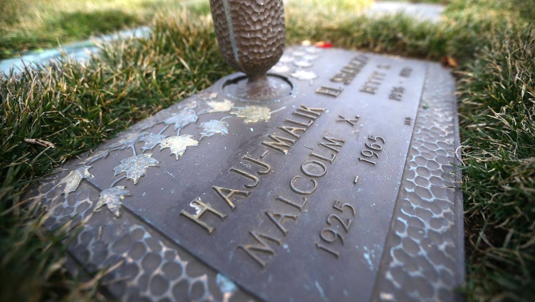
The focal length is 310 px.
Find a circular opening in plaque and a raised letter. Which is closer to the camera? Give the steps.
Circular opening in plaque: at (258, 88), depth ≈ 44.0 cm
Raised letter: at (201, 212), depth ≈ 27.0 cm
Depths: 27.0 < 44.0
Closer: raised letter
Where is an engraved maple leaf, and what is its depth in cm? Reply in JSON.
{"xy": [136, 166], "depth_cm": 31.6}
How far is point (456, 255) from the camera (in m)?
0.25
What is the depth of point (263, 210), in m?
0.27
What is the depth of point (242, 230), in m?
0.26
